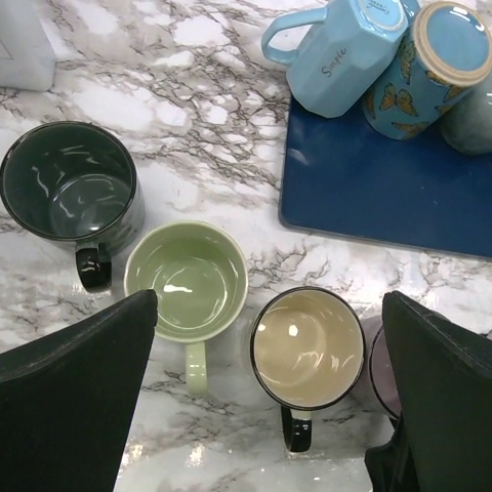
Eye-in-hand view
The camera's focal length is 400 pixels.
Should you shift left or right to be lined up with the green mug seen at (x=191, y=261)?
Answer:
left
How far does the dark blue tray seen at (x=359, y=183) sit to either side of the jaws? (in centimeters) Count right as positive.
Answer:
8.5
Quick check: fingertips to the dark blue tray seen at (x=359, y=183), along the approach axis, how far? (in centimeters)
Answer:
24.9
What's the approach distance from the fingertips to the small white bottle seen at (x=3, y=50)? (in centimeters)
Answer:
25.0
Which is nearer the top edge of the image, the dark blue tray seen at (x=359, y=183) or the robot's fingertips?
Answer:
the dark blue tray seen at (x=359, y=183)
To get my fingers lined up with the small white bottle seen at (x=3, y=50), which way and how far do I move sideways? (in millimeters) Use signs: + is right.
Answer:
-222
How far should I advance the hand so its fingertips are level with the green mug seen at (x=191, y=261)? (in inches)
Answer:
5.7
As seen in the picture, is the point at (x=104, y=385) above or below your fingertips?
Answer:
below
